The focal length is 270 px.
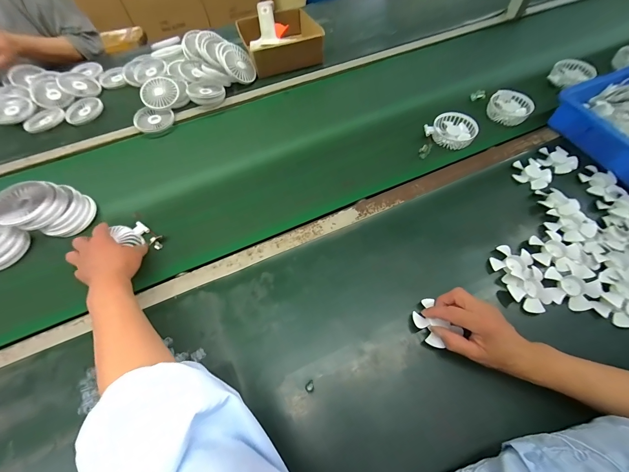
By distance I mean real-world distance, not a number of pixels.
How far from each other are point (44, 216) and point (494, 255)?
76.0 cm

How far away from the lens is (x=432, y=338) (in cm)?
39.1

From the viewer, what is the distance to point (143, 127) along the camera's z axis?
0.66 m

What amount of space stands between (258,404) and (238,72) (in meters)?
0.74

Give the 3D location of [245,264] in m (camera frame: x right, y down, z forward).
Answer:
(-0.118, 0.049, 0.470)

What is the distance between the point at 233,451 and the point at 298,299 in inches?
8.76

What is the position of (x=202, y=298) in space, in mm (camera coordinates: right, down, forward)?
(-178, 100, 439)

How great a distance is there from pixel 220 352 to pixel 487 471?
33.6 centimetres

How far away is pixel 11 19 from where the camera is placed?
770 millimetres

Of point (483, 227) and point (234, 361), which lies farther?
point (483, 227)

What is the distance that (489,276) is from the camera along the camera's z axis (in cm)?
46.0

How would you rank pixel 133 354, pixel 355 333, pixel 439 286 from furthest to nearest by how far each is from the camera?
pixel 439 286 > pixel 355 333 > pixel 133 354

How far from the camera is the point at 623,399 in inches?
12.24

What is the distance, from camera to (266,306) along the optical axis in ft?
1.42

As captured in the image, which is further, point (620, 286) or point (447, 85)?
point (447, 85)

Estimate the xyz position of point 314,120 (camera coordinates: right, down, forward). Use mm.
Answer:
(-1, -307, 733)

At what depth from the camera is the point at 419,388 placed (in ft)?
1.25

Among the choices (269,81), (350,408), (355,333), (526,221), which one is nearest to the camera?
(350,408)

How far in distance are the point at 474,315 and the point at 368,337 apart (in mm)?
148

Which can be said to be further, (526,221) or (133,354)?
(526,221)

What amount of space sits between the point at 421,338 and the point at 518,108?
630 millimetres

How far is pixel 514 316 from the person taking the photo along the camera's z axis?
42.7cm

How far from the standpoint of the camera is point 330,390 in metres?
0.37
